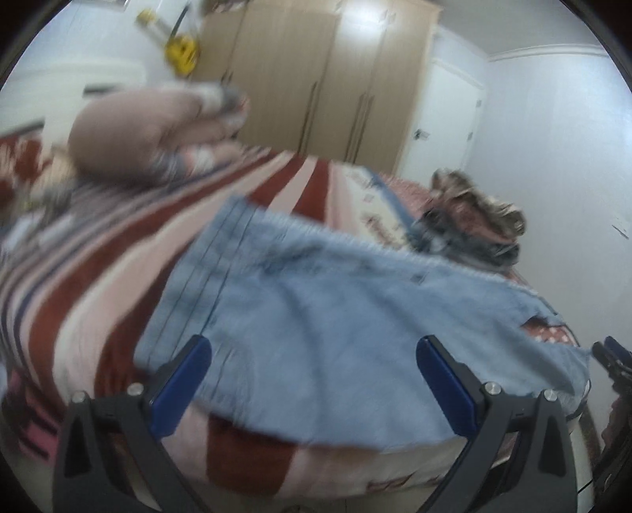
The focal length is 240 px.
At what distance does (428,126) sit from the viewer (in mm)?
2228

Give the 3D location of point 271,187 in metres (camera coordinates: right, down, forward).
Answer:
(-0.124, -0.230, 0.670)

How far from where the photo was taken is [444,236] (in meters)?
0.480

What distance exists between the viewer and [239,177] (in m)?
0.718

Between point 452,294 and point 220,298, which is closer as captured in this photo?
point 220,298

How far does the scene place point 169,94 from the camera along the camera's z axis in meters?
0.446

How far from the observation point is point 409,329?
0.235m

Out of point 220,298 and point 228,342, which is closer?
point 228,342

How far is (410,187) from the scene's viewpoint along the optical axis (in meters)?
1.194

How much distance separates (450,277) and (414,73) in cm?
217.4

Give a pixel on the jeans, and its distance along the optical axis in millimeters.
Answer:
(316, 308), 234 millimeters

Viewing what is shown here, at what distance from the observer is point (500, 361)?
0.227 meters

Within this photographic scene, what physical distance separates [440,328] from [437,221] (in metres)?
0.339

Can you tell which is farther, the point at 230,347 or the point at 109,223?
the point at 109,223

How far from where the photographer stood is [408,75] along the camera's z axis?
1.528m

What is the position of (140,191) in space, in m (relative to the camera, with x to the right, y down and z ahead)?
(-0.450, -0.192, 0.485)

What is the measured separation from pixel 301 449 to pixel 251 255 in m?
0.221

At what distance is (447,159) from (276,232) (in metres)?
2.935
